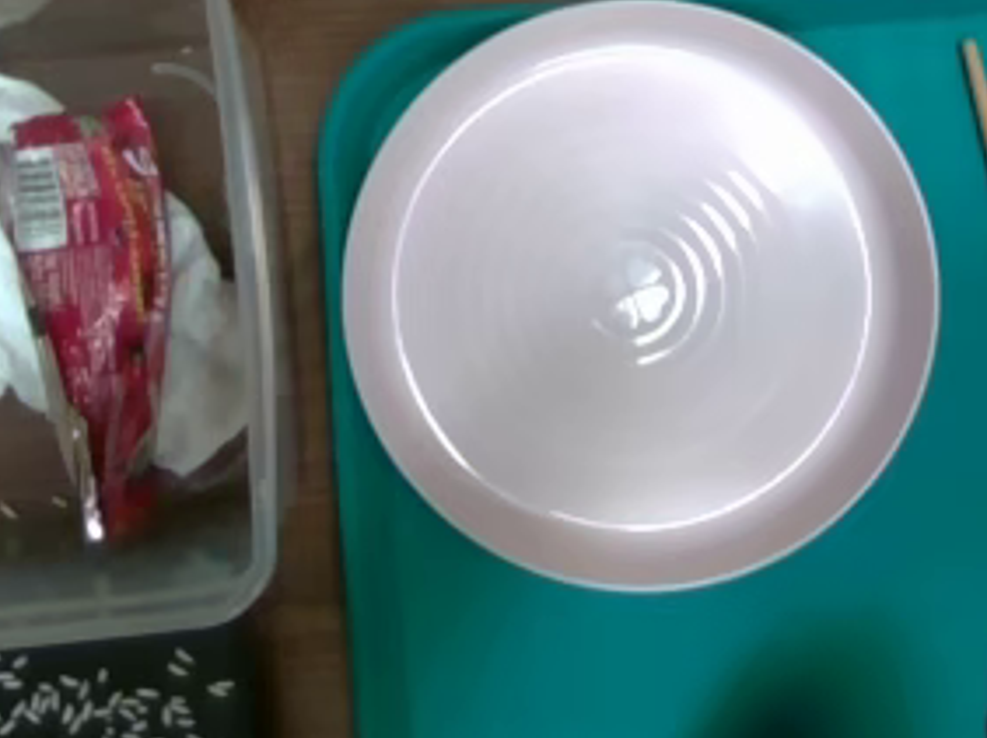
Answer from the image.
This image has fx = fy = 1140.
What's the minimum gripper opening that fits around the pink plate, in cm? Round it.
About 19 centimetres, judging by the image.
